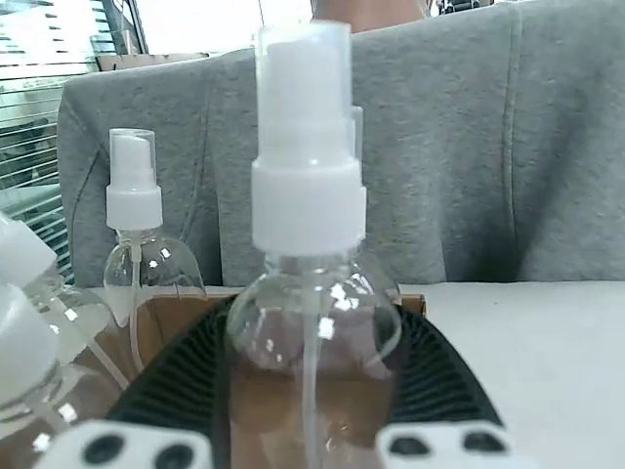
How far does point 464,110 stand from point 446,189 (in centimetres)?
5.7

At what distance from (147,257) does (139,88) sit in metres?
0.206

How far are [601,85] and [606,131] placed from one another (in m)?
0.027

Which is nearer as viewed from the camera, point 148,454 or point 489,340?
point 148,454

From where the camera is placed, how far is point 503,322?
27.1cm

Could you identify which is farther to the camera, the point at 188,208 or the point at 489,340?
the point at 188,208

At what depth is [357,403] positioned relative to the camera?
0.313 ft

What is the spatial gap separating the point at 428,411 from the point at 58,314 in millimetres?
132

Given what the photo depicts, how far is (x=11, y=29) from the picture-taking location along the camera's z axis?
991mm

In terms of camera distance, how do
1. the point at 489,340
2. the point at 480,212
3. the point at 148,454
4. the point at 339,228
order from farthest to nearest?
the point at 480,212 > the point at 489,340 > the point at 339,228 > the point at 148,454

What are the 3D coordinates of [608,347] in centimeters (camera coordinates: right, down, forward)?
(15.6, 6.1, 23.9)

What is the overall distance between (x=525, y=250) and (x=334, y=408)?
26.6 cm

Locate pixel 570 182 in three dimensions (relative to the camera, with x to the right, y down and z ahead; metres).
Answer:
(0.161, -0.034, 0.285)

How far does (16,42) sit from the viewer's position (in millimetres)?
1005

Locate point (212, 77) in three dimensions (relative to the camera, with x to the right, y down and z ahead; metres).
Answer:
(-0.077, -0.111, 0.312)

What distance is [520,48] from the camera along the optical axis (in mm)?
265

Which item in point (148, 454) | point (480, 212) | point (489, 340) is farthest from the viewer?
point (480, 212)

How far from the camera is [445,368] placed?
93 mm

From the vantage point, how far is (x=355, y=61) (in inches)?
10.78

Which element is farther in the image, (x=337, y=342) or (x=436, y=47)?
(x=436, y=47)

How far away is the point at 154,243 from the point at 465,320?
0.191 meters

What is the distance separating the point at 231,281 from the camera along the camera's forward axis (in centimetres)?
36.5

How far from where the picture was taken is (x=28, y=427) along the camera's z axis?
99 millimetres
